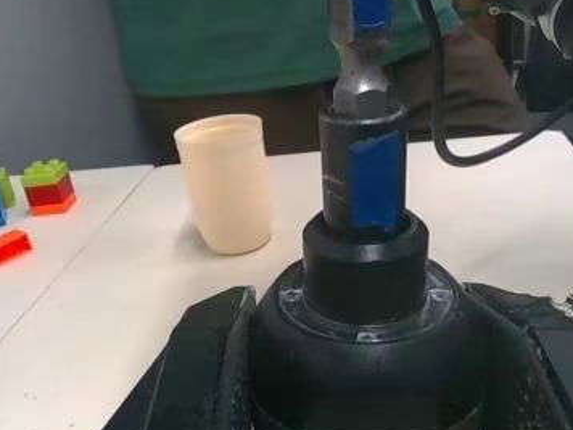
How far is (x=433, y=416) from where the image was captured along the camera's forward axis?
74 millimetres

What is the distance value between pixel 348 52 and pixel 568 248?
369 millimetres

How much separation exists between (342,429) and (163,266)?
39.7 cm

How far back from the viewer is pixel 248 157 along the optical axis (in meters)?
0.433

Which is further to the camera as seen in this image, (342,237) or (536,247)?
(536,247)

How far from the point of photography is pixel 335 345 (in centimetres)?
7.4

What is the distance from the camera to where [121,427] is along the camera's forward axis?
0.065 metres

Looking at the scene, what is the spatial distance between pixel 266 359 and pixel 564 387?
0.035 meters

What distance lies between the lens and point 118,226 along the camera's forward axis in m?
0.537

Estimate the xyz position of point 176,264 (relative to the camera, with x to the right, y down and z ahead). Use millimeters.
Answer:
(-79, 37, 459)

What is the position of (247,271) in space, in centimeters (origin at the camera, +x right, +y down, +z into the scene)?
(-2.7, 3.9, 43.6)

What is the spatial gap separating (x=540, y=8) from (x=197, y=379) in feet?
0.850

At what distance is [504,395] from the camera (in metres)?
0.076

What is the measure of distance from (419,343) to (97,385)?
0.305m

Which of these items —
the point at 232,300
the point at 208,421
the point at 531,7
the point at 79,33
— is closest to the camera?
the point at 208,421

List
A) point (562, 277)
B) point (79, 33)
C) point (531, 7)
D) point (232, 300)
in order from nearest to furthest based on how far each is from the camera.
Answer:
point (232, 300) → point (531, 7) → point (562, 277) → point (79, 33)

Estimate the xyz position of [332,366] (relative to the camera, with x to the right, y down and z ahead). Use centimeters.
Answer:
(0.5, 1.8, 7.4)

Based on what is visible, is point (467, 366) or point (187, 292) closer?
point (467, 366)

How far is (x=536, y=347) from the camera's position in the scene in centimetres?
7.0

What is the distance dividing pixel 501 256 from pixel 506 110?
44.4cm

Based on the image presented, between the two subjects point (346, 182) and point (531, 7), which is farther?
point (531, 7)

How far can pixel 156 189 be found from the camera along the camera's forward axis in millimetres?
612

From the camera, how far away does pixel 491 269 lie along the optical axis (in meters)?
0.385
